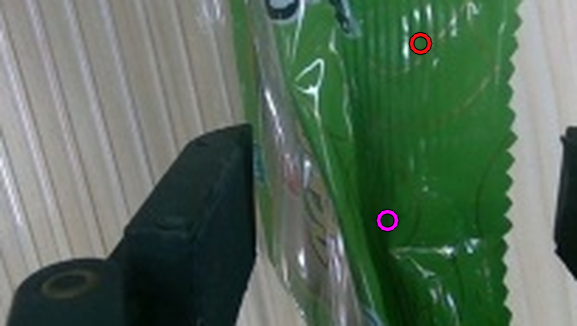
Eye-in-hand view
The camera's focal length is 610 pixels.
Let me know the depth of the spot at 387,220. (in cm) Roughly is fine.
~8 cm
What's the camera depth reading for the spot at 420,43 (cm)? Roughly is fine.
~7 cm
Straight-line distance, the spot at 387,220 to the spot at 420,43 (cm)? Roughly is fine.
~2 cm
